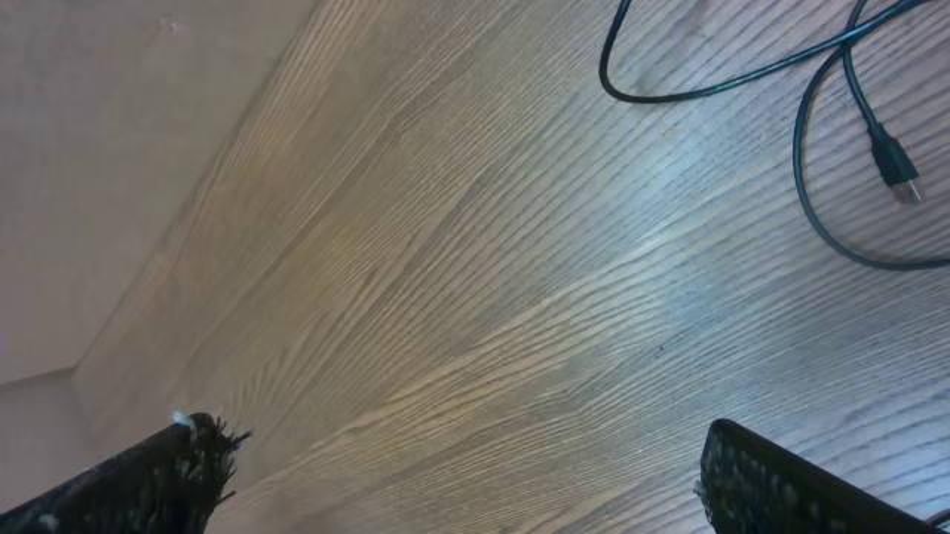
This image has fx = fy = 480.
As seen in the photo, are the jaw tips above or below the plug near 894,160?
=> below
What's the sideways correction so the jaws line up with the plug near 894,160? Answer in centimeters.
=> 24.5 centimeters to the right
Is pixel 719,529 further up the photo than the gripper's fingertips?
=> no
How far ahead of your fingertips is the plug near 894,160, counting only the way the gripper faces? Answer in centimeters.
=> 20.7 centimeters
